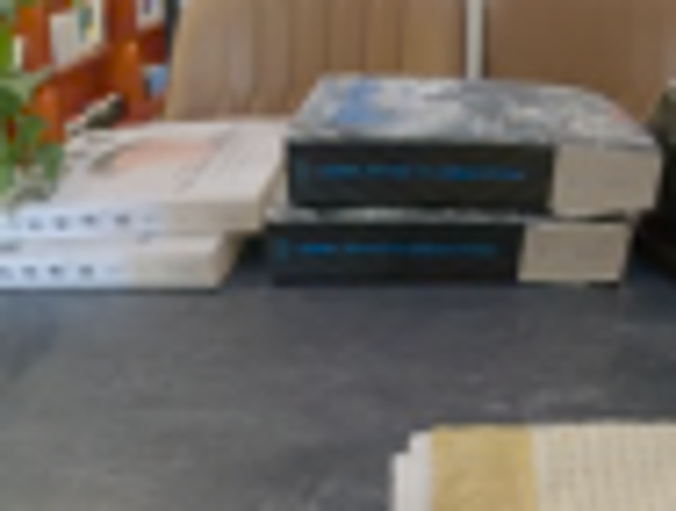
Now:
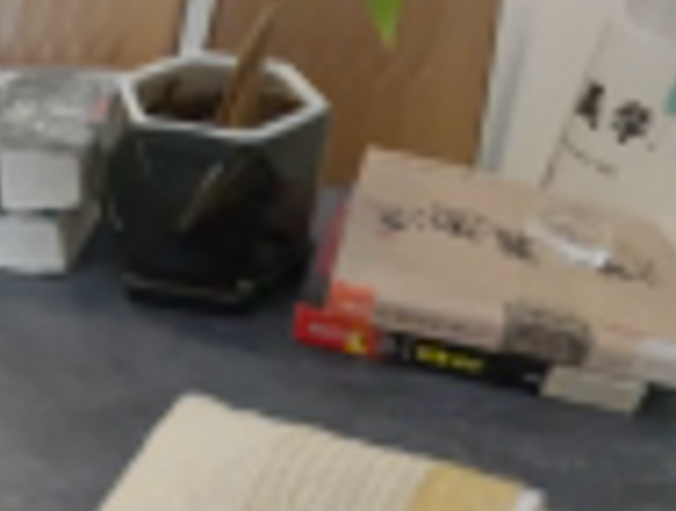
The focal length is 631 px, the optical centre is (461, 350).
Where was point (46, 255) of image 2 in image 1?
[605, 262]
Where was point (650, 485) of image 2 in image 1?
out of view
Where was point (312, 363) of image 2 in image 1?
out of view
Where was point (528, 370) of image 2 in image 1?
out of view
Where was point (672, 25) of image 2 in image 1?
out of view
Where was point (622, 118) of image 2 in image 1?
out of view
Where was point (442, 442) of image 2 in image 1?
out of view
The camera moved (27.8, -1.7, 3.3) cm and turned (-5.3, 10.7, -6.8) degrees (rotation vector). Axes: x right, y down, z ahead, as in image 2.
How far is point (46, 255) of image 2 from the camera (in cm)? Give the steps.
Match in image 1: (605, 262)
Lens distortion: too large to triangulate
Depth by eye ≈ 32.5 cm
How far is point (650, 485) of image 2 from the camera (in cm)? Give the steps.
Match in image 1: out of view, so can't triangulate
Depth by eye ≈ 34.5 cm
